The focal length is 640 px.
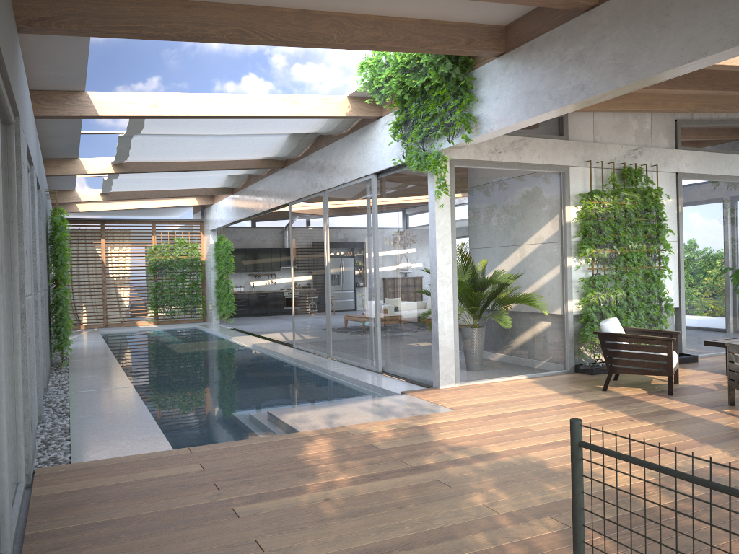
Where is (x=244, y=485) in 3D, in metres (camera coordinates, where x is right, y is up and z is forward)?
(-0.81, -1.35, 4.13)

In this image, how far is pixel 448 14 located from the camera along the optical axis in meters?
5.67

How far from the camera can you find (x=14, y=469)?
4.03 metres

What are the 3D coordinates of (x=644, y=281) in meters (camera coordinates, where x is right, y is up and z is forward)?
(3.78, -0.06, 8.78)

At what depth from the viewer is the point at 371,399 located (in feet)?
22.4

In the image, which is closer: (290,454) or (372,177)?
(290,454)

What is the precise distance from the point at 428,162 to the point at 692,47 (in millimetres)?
3232

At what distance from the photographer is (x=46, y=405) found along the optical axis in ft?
23.2

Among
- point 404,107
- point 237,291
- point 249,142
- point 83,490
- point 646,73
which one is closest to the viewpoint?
point 83,490

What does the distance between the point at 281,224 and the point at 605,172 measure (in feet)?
50.0

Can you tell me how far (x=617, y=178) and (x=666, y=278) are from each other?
1545mm

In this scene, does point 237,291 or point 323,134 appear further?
point 237,291

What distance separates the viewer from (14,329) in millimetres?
4214

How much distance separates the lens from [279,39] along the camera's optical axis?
5.15 meters

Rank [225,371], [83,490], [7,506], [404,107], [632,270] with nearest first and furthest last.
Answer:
1. [7,506]
2. [83,490]
3. [404,107]
4. [632,270]
5. [225,371]

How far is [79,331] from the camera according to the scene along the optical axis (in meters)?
17.0

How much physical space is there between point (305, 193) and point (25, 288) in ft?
23.4

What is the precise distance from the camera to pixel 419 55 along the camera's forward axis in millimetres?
6473

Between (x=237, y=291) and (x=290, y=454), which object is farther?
(x=237, y=291)

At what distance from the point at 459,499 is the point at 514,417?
2.20 metres

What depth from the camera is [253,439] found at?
5.28 metres

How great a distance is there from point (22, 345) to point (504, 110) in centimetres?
454

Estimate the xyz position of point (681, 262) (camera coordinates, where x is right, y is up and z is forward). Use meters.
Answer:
(4.42, 0.20, 9.07)
